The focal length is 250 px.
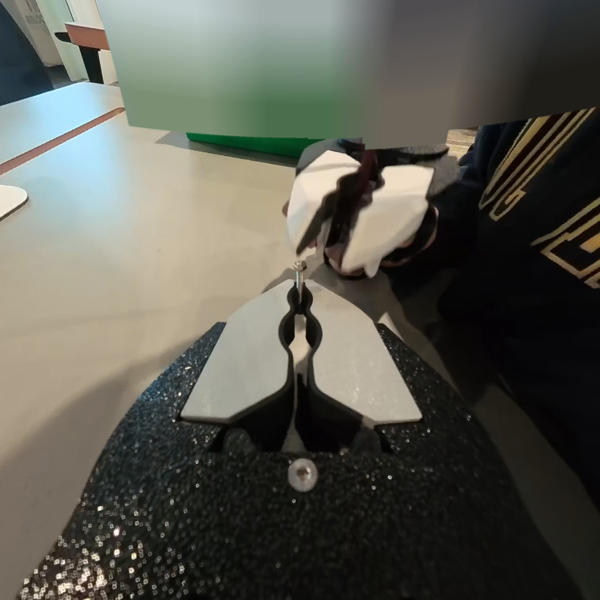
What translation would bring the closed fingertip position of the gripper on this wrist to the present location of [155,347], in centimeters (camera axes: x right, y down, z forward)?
(-10.3, 4.2, 3.4)

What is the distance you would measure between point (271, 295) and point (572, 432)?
20.1 centimetres

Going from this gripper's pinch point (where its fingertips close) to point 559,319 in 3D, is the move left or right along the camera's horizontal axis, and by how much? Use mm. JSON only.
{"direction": "right", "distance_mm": 156}

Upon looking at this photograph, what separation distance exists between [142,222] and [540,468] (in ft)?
1.259

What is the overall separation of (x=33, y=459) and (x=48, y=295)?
4.85 inches

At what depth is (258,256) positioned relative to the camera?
0.839 ft

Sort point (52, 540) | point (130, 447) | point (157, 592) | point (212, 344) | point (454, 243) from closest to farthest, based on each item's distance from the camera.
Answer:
point (157, 592)
point (130, 447)
point (212, 344)
point (52, 540)
point (454, 243)

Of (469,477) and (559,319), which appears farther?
(559,319)

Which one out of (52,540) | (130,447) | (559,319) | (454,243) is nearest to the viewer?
(130,447)

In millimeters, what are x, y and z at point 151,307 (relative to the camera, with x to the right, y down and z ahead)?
(-118, 6, 200)

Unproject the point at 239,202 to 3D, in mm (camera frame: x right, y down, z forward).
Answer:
(-76, -124, 319)

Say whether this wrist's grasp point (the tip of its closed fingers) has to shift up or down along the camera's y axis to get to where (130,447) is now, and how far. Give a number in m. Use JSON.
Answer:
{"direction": "down", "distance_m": 0.043}

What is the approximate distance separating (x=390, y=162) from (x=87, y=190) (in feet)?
1.115

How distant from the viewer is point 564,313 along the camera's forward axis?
5.83 inches

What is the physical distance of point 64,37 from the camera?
836mm

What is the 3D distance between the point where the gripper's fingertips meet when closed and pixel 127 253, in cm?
19.1

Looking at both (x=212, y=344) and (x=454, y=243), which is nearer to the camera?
(x=212, y=344)

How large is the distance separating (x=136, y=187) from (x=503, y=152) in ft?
1.263

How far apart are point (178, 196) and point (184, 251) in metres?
0.110

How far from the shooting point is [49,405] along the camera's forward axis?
0.481ft

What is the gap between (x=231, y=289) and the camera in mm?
222

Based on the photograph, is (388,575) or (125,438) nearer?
(388,575)

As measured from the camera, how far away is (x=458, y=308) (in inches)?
8.72

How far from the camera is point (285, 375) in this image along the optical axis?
0.246ft

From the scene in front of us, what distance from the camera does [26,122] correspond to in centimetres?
40.7

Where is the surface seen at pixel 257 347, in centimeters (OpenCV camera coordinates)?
(-1.4, 1.6, 8.5)

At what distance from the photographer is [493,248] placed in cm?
18.8
